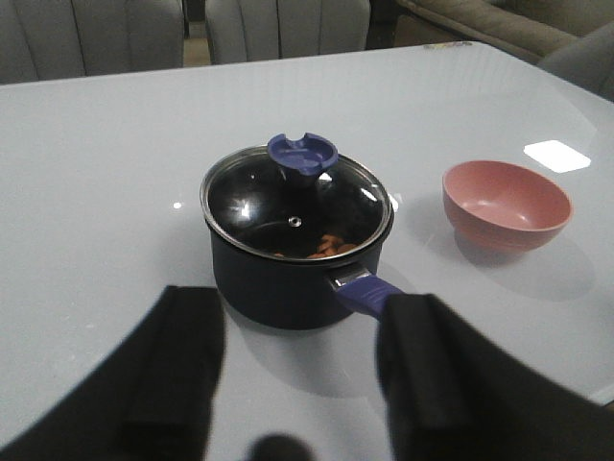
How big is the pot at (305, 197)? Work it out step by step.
Actual size ≈ 16.8 cm
Edge pixels: (285, 136), (317, 327)
Size in pixels = √((317 − 285)² + (327 − 136)²) = 194 px
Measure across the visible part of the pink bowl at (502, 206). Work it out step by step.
Actual size ≈ 12.7 cm
Edge pixels: (443, 193), (568, 221)
Size in pixels = √((568 − 443)² + (221 − 193)²) = 128 px
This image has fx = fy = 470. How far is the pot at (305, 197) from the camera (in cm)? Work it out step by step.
Distance = focal length × actual size ÷ size in pixels = 470 × 16.8 ÷ 194 = 40.7 cm
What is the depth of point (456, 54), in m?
1.090
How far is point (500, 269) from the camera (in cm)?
49.9
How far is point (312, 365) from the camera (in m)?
0.389
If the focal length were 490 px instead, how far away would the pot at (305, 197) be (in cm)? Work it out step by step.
Distance = focal length × actual size ÷ size in pixels = 490 × 16.8 ÷ 194 = 42.4 cm
